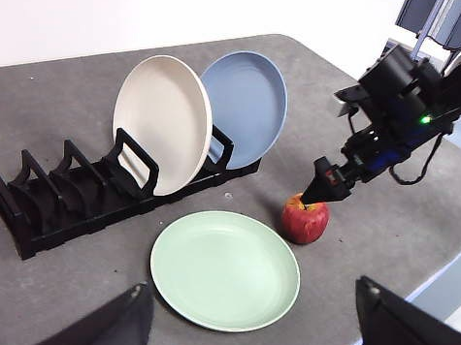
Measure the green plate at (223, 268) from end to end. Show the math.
Real size: about 19.6 cm
Edge pixels: (151, 271), (298, 271)
Size in the image = 298 - 151 = 147 px
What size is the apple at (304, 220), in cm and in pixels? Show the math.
Real size: about 6.6 cm
Edge pixels: (282, 212), (324, 228)
Size in the image = sqrt((324 - 282)^2 + (228 - 212)^2) = 45 px
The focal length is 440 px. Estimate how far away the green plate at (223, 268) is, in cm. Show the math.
Depth = focal length * real size / size in the image = 440 * 19.6 / 147 = 58.7 cm
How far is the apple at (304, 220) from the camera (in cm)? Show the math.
Depth = focal length * real size / size in the image = 440 * 6.6 / 45 = 64.5 cm
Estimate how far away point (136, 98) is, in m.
0.674
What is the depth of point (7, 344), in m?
0.468
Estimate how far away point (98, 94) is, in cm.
83.9
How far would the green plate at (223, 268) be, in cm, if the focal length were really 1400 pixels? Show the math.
Depth = focal length * real size / size in the image = 1400 * 19.6 / 147 = 186.7 cm
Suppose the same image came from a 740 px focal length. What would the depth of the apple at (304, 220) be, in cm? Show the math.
Depth = focal length * real size / size in the image = 740 * 6.6 / 45 = 108.5 cm
